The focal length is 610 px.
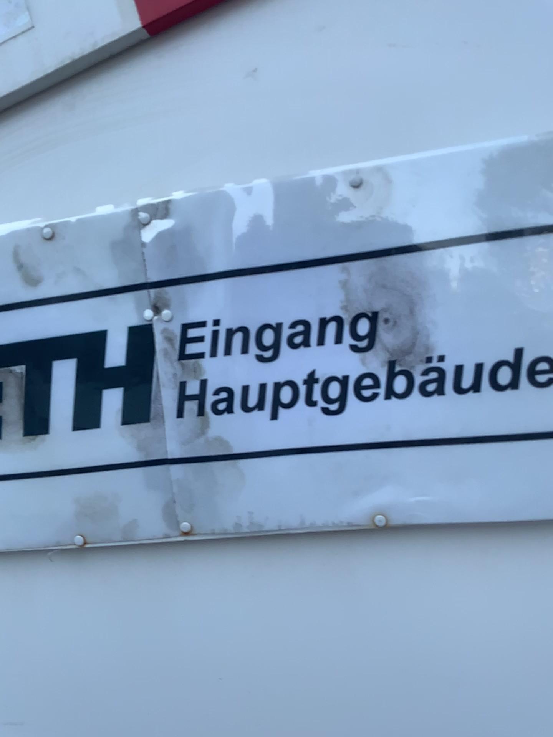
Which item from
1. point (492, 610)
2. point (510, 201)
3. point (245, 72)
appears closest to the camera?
point (510, 201)

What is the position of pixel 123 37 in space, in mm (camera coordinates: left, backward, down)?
(144, -582, -308)

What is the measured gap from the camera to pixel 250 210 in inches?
20.6

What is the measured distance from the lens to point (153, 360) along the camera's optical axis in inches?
21.7

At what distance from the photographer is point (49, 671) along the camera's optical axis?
61 centimetres

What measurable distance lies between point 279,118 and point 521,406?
13.3 inches

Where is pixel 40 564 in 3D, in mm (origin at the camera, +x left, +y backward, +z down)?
(236, -614, 205)

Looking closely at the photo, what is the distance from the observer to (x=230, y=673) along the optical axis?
566 mm

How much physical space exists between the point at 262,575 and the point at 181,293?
27 cm

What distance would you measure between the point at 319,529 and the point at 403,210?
0.28 meters

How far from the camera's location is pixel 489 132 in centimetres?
54

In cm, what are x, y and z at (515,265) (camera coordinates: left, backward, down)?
(-19, -49, -8)

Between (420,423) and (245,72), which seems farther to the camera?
(245,72)

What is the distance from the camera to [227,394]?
536 mm

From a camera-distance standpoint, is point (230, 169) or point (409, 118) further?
point (230, 169)

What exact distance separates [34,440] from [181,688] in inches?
10.7

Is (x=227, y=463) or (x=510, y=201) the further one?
(x=227, y=463)

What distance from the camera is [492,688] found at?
52 cm

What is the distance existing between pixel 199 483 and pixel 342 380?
0.51 ft

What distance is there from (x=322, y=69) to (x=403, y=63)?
0.07m

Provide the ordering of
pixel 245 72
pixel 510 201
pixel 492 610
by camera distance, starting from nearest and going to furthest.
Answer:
pixel 510 201
pixel 492 610
pixel 245 72

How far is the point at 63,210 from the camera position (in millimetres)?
616

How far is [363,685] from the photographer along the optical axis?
1.77ft
